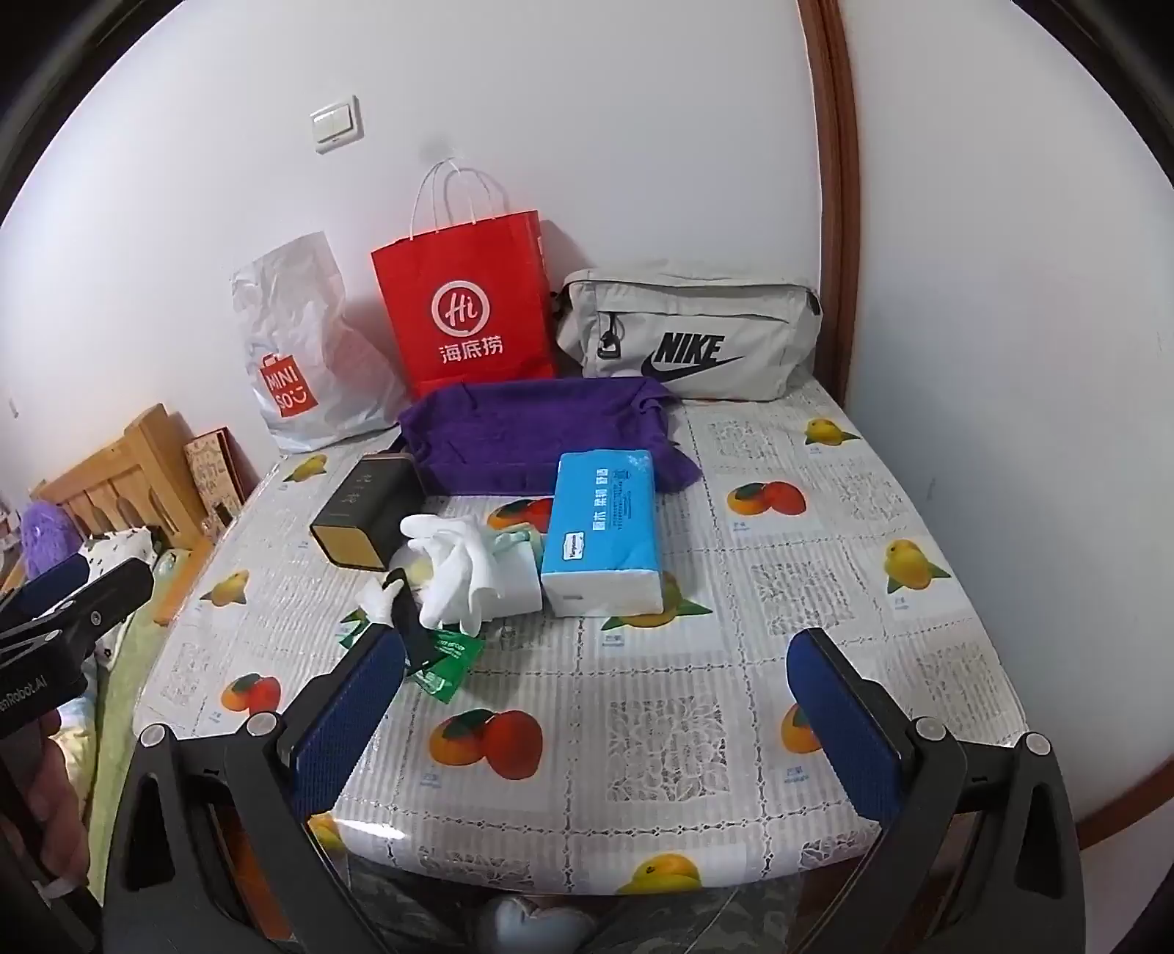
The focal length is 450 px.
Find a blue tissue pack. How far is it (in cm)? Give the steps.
Position in the image: (601, 561)
Endpoints: (547, 536), (654, 530)
Size in pixels = sqrt((654 - 547)^2 + (536 - 530)^2) = 107 px
Actual size ≈ 8.4 cm
Distance = focal length * actual size / size in pixels = 450 * 8.4 / 107 = 35.3 cm
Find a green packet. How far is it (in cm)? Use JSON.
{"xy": [438, 680], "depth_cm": 28.2}
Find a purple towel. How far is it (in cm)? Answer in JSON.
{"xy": [475, 439], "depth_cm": 58.4}
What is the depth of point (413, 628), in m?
0.309
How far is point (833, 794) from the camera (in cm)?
21.6
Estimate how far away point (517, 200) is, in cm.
58.6
